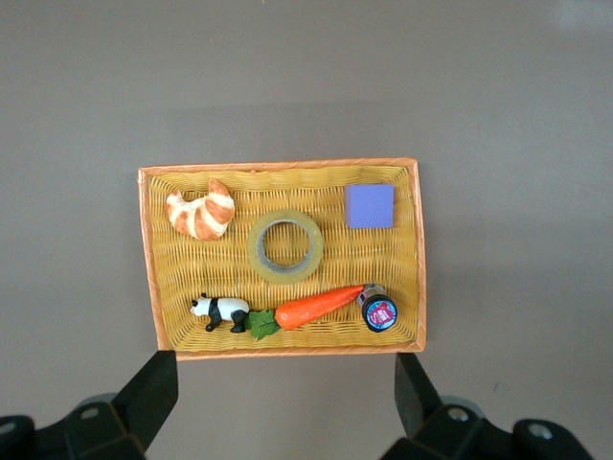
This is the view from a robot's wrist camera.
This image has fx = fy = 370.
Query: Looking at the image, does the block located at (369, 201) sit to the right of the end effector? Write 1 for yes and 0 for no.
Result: 1
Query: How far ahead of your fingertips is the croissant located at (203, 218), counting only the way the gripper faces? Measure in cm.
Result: 37.9
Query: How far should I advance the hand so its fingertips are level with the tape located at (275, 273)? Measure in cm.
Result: 38.3
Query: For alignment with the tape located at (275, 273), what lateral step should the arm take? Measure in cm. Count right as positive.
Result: -4.1
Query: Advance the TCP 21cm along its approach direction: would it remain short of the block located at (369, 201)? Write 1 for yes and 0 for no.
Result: 1
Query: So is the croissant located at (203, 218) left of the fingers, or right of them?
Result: left
